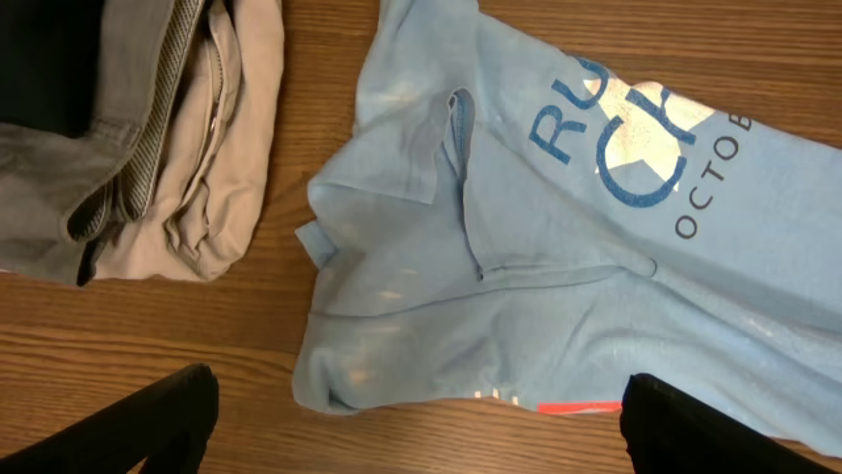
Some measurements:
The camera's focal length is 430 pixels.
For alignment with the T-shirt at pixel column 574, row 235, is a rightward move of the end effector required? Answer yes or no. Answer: yes
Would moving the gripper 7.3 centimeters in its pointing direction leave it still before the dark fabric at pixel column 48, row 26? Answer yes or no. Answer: yes
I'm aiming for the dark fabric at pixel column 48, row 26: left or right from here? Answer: left
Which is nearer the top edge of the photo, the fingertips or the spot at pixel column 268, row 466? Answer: the fingertips
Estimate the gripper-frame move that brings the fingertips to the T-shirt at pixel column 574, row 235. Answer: right 9.8 centimeters / down 4.7 centimeters / forward 17.7 centimeters
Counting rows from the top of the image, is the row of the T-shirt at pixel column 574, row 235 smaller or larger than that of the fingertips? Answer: smaller
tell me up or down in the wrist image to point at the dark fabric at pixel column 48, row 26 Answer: up
